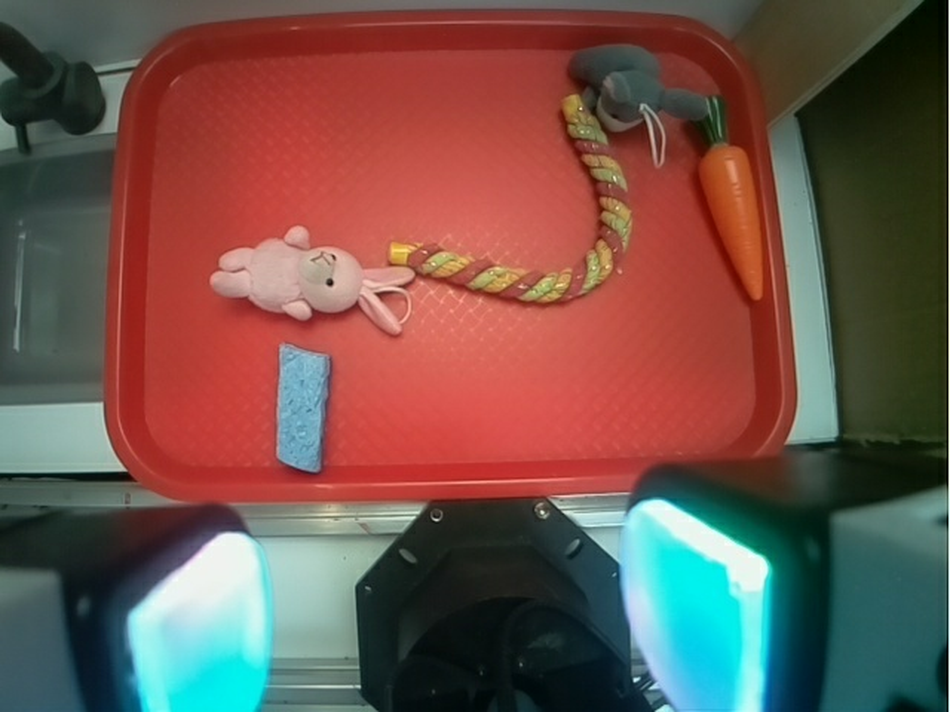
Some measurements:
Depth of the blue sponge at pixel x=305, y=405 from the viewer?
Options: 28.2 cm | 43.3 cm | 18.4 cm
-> 28.2 cm
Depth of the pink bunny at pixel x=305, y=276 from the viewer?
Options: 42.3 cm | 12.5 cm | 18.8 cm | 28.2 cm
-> 28.2 cm
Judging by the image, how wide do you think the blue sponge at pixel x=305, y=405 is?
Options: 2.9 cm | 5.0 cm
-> 2.9 cm
